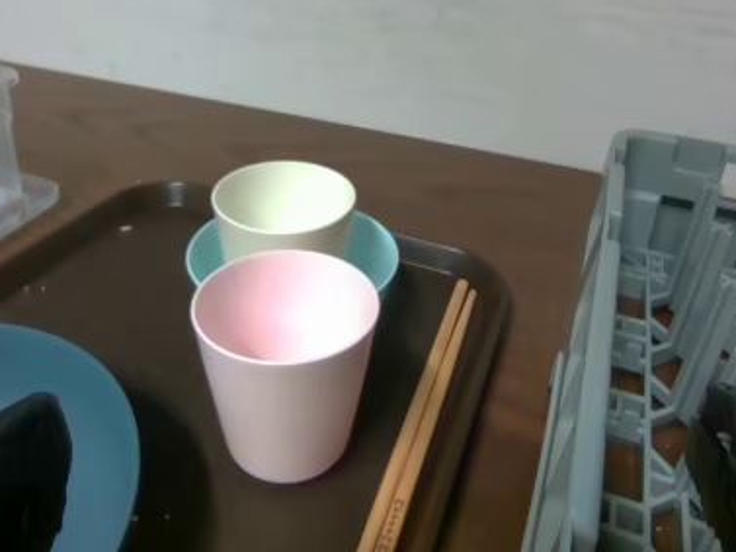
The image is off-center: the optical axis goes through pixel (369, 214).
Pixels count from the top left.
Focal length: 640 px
Vector, fingertips to the white cup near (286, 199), camera axes x right, y down, z forward, m.
(-0.047, -0.043, 0.264)
